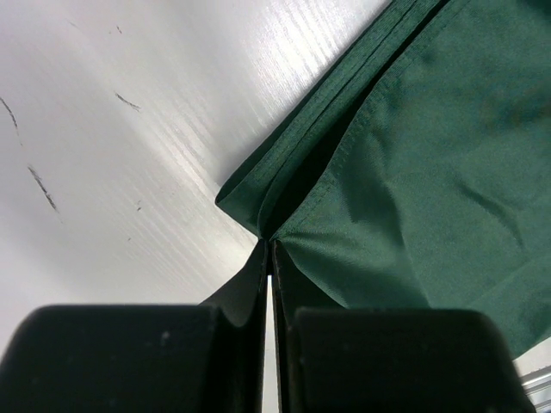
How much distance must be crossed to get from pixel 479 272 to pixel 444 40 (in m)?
0.139

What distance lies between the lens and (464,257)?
20.2 centimetres

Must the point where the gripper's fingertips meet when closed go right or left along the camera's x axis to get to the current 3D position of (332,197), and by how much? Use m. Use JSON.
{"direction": "right", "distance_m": 0.033}

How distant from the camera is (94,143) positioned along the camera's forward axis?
0.523ft

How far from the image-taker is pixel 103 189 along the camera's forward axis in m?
0.171

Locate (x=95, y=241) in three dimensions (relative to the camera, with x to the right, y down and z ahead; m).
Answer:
(-0.100, 0.018, 0.185)

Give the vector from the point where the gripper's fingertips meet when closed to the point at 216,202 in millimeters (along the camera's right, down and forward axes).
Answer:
(-27, -21, 25)

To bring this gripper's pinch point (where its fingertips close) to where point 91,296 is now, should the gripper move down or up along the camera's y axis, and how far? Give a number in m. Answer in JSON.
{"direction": "down", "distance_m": 0.035}

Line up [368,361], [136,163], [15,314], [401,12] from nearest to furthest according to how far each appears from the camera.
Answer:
[368,361] < [401,12] < [136,163] < [15,314]

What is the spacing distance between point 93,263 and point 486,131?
0.732 feet

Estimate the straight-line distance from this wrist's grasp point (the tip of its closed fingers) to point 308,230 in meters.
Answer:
0.038

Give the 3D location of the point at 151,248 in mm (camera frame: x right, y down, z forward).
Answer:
(-70, 22, 190)

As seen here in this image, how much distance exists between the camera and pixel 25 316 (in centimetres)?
20.6

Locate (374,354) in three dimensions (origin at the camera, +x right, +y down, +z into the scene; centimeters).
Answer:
(0.9, 1.4, 3.1)

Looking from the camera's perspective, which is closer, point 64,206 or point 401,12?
point 401,12

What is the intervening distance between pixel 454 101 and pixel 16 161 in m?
0.212

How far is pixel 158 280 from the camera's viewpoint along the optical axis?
20.1 centimetres

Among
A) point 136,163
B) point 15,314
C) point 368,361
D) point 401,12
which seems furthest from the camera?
point 15,314

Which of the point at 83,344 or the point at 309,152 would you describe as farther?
the point at 309,152

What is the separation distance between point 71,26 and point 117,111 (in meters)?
0.036

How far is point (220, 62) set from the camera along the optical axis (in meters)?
0.147

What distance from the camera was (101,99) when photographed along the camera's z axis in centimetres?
15.0

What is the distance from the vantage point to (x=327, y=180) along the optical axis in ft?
0.561

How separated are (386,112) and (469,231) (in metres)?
0.091

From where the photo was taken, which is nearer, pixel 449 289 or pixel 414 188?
pixel 414 188

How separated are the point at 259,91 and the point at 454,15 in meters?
0.090

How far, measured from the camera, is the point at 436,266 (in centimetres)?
20.3
